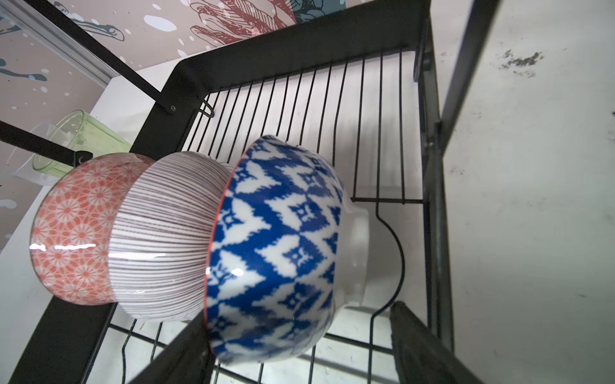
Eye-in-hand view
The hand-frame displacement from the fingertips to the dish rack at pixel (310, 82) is 0.8 cm right, 7.9 cm up and 21.3 cm forward.
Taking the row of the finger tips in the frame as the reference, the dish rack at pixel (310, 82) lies above it.
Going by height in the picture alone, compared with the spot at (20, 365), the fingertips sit higher.
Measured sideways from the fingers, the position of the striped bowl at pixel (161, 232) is 7.4 cm left.
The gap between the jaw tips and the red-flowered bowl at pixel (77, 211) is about 15.3 cm.
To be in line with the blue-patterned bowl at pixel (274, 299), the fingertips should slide 1.1 cm left.
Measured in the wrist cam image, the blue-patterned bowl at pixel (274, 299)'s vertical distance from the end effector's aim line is 2.0 cm up.
